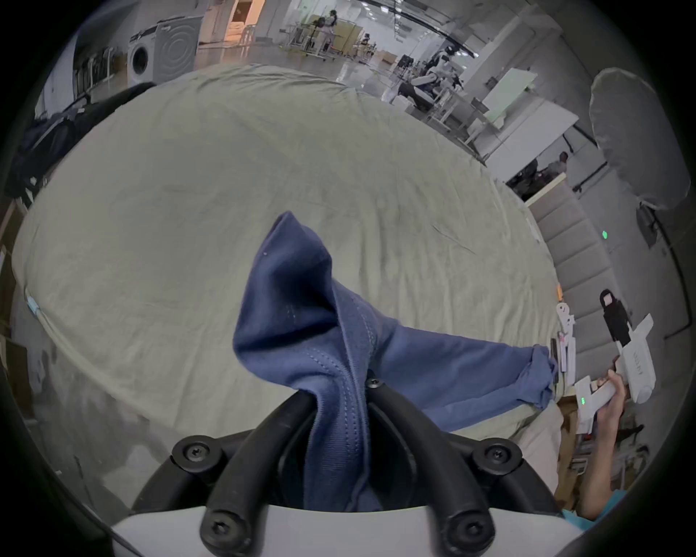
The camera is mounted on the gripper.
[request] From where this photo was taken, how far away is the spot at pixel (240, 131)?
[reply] 10.8 inches.
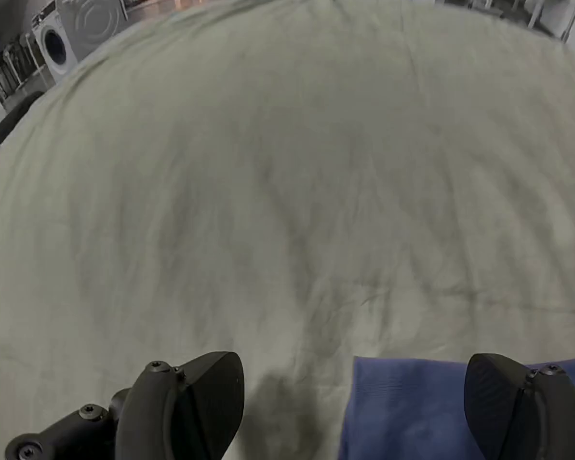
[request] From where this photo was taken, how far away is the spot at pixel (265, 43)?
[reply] 12.7 inches.
